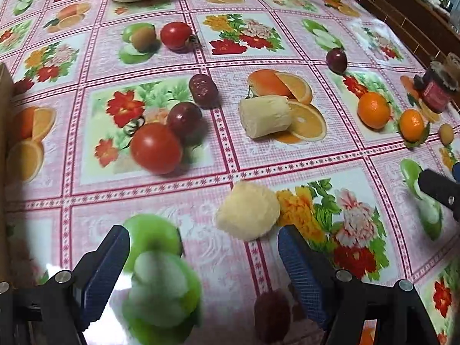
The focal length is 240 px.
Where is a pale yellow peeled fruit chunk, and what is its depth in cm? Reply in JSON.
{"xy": [250, 210], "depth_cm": 12.5}
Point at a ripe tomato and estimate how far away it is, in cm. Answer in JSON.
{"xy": [156, 150], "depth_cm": 14.2}
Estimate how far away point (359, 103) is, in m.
0.187
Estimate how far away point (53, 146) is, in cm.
16.9
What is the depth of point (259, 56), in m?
0.228
